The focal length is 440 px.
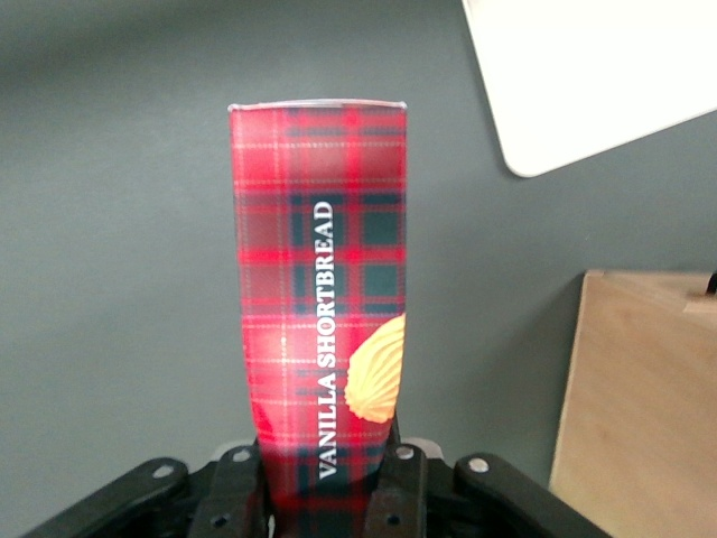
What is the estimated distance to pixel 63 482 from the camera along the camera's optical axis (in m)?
0.641

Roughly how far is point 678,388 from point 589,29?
418 mm

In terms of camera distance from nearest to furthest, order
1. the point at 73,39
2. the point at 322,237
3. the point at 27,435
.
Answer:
the point at 322,237, the point at 73,39, the point at 27,435

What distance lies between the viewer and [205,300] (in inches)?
22.87

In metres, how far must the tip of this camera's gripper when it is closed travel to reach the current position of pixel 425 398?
0.501

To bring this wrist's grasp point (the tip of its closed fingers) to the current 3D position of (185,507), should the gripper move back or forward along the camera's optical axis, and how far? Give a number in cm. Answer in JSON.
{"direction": "back", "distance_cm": 5.8}

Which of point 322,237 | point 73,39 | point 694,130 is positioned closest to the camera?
point 322,237

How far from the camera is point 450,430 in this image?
25.68 inches

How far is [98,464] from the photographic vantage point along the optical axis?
2.090 feet

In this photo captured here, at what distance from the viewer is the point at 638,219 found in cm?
58.3

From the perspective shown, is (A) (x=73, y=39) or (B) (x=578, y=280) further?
(B) (x=578, y=280)

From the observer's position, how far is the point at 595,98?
537 millimetres

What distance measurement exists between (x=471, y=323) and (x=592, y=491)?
0.892ft

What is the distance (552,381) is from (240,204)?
0.645 meters

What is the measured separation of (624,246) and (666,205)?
74 mm

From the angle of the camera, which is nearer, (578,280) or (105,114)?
(105,114)

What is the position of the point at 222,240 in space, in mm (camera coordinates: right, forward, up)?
(-180, 561, 45)

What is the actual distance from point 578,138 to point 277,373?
1.857 ft

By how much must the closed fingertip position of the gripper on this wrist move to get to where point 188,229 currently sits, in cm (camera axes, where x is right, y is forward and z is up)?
(-20.9, 39.1, 11.1)

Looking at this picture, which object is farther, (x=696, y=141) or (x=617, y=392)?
(x=696, y=141)

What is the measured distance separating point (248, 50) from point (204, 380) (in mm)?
433

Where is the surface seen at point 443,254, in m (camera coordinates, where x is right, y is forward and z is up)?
(0.109, 0.582, 0.027)

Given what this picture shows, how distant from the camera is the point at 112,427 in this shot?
62.2cm

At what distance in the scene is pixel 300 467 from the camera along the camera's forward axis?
11.4cm

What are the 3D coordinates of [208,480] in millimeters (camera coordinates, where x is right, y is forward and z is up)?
(-38, 109, -52)

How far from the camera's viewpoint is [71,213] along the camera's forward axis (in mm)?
541

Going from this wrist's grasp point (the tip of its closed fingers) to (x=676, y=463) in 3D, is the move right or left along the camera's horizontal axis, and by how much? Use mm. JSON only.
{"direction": "right", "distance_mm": 332}
